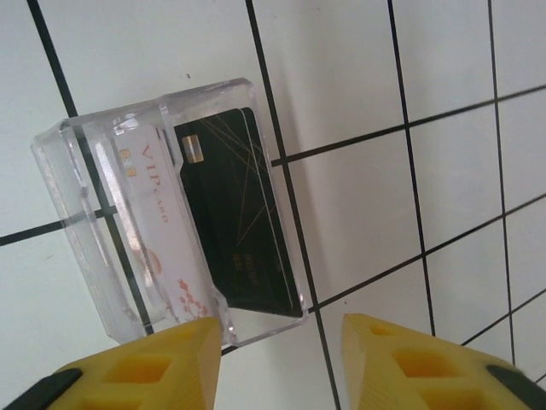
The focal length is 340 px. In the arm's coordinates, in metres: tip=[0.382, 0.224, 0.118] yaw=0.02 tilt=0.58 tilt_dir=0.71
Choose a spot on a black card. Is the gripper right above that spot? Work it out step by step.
Black card: at (240, 214)
Where the gripper would land: (212, 273)
Error right in the picture ≈ 0.008 m
Error up in the picture ≈ 0.027 m
Picture right, in the arm's axes = (cos(yaw), sin(yaw)) = (cos(0.02), sin(0.02)) = (1.000, 0.020)
Picture up, in the arm's axes = (-sin(yaw), cos(yaw)) = (-0.020, 1.000)
Move = error right * picture right + error up * picture up = 0.008 * (1.000, 0.020) + 0.027 * (-0.020, 1.000) = (0.007, 0.027) m
Goal = tip + move = (0.382, 0.224) + (0.007, 0.027) = (0.389, 0.251) m
Length of the move = sqrt(0.007^2 + 0.027^2) = 0.028 m
Lined up (within 0.02 m)? 0.028 >= 0.02, so no
